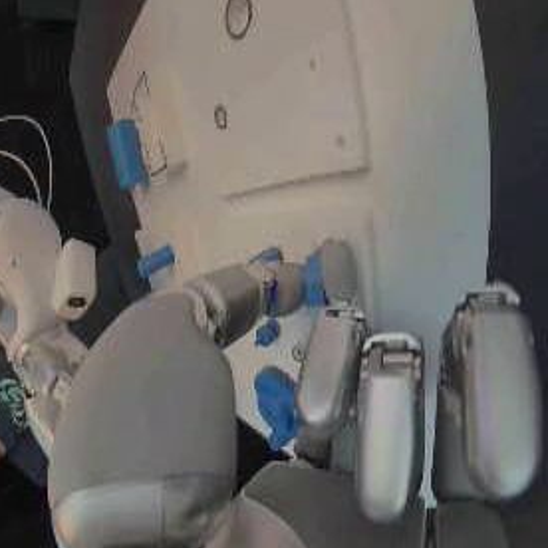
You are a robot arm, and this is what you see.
(1) Which of pixel (187, 108) or pixel (273, 114) is the shorter distance from the camera? Answer in JSON.
Solution: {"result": "pixel (273, 114)"}
(2) Which of pixel (360, 219) or pixel (147, 46) is the shorter distance from the camera? Answer in JSON.
Solution: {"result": "pixel (360, 219)"}
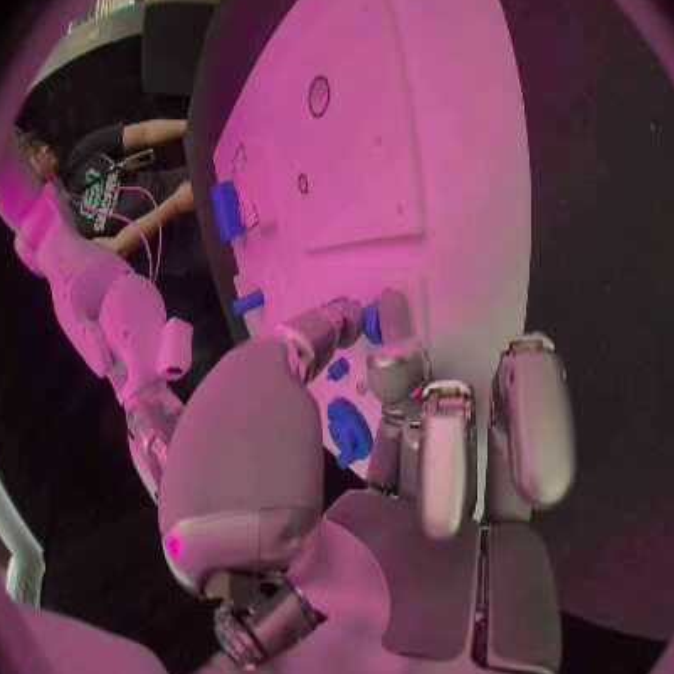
(3) Which of pixel (325, 143) or pixel (464, 291) is the shorter distance from the camera? Answer in JSON.
Solution: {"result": "pixel (464, 291)"}
(4) Which of pixel (511, 182) or pixel (494, 296) is the shorter distance from the camera? Answer in JSON.
Solution: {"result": "pixel (511, 182)"}
